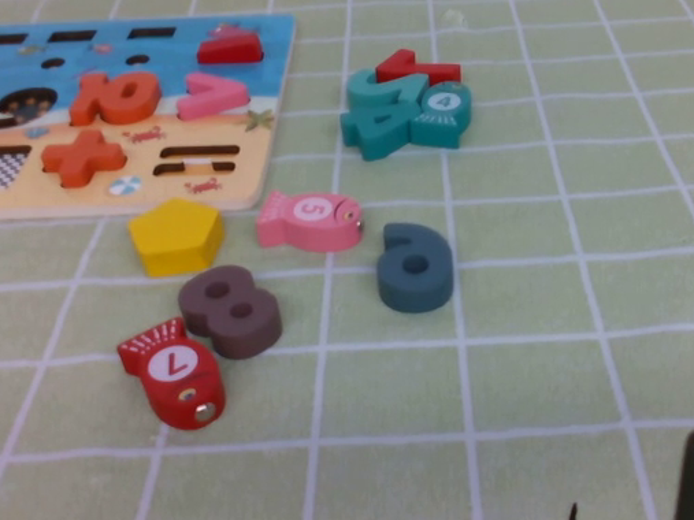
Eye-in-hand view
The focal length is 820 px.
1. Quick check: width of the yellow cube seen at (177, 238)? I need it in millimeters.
It's about 41 mm across.
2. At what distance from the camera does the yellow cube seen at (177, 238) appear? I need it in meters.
It's 0.377 m away.
